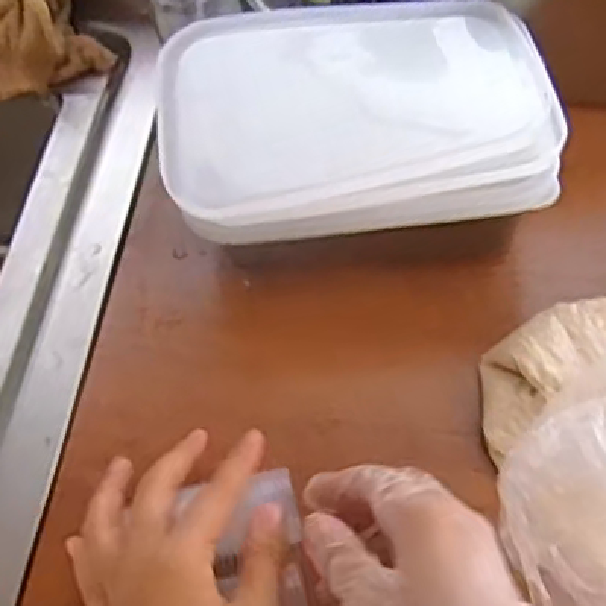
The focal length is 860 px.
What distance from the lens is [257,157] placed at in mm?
496

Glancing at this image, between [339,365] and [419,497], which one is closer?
[419,497]

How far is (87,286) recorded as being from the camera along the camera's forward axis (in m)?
0.554

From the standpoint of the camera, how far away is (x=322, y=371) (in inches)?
20.11

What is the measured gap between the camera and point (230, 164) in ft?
1.613

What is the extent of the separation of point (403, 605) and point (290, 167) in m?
0.255

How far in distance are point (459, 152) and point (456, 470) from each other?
17.5 centimetres

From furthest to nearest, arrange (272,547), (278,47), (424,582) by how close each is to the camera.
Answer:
(278,47) → (272,547) → (424,582)

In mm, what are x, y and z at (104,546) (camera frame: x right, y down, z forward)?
(-93, 114, 406)

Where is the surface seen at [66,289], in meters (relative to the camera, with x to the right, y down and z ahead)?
(-0.150, -0.009, 0.553)

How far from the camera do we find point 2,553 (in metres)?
0.456

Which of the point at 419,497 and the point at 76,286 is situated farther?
the point at 76,286

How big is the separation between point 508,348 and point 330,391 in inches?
4.14

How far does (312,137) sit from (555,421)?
220mm

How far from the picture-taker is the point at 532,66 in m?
0.497

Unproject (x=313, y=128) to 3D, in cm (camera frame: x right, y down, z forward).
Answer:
(0.7, -10.3, 50.7)

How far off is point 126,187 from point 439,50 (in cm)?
22.9

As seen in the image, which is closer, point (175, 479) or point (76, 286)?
point (175, 479)

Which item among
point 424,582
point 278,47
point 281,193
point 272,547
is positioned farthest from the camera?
point 278,47

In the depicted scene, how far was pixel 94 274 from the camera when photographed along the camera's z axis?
0.560 meters

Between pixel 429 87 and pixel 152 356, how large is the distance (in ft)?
0.758

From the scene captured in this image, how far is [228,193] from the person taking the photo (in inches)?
18.98

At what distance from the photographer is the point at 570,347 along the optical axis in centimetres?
46.1
